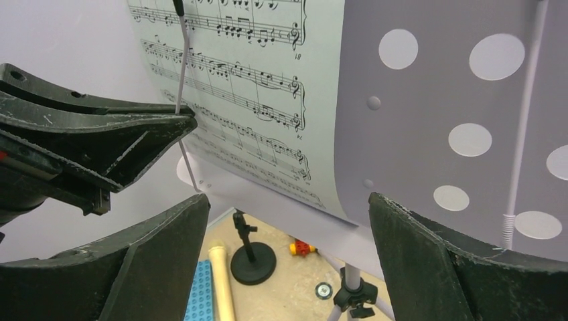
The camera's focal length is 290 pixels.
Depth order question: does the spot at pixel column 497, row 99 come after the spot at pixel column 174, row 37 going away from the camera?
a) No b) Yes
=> a)
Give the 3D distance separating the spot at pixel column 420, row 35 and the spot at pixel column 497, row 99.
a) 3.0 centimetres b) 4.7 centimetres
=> b)
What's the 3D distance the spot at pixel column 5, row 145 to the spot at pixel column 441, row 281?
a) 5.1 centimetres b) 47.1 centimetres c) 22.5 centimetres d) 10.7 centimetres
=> c)
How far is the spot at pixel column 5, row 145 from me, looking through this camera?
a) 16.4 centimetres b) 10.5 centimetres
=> a)
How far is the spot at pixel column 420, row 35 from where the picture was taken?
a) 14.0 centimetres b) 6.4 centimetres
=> a)
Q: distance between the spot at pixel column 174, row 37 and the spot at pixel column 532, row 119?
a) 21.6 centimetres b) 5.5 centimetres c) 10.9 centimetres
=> a)
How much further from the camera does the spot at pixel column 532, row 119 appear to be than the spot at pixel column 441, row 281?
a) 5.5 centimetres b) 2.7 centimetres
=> a)
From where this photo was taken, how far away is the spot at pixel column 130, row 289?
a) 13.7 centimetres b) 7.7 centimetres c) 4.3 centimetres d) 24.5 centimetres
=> b)
